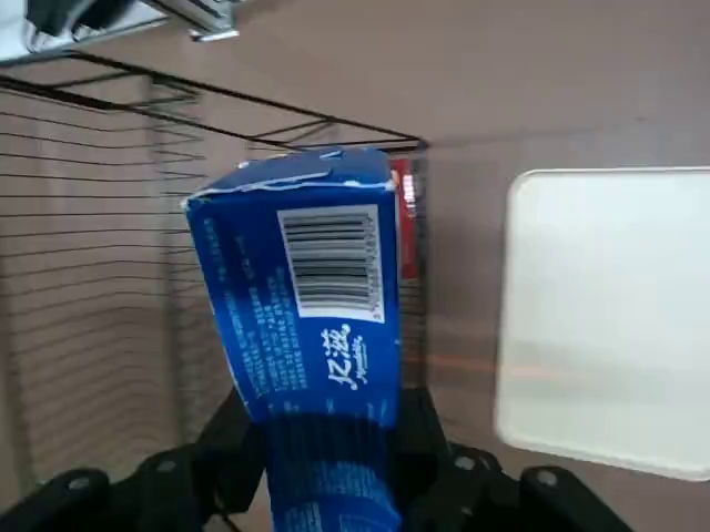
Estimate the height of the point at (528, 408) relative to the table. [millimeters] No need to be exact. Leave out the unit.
0
